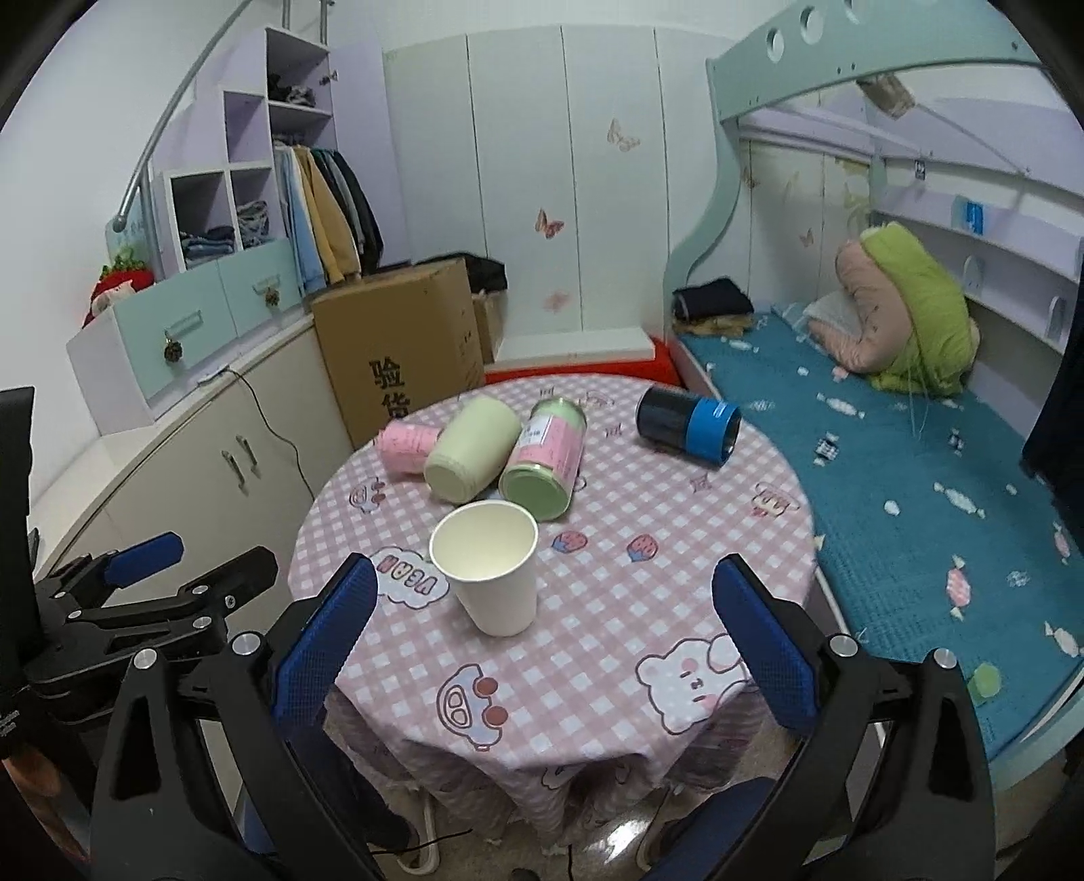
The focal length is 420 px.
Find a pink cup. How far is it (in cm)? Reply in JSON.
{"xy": [404, 448], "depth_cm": 46.7}
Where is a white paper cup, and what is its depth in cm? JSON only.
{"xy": [483, 545], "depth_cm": 30.2}
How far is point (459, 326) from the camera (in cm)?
125.9
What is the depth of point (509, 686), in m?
0.263
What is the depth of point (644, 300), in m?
1.813
